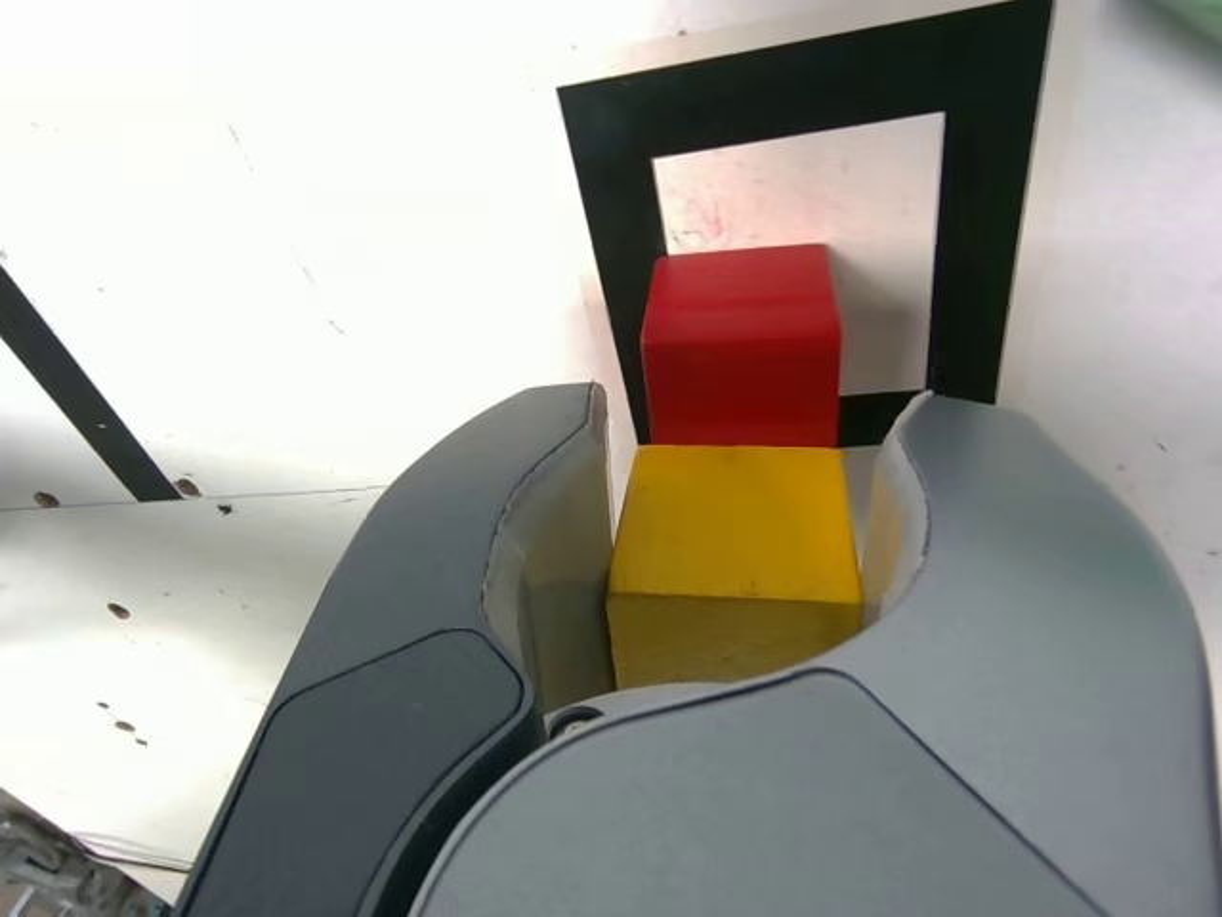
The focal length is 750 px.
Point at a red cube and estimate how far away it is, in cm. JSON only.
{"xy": [743, 344], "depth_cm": 15.0}
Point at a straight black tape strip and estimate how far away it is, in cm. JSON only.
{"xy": [77, 392], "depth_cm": 23.9}
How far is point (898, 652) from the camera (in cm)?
6.3
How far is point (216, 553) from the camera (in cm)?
28.5
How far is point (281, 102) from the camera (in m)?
0.170
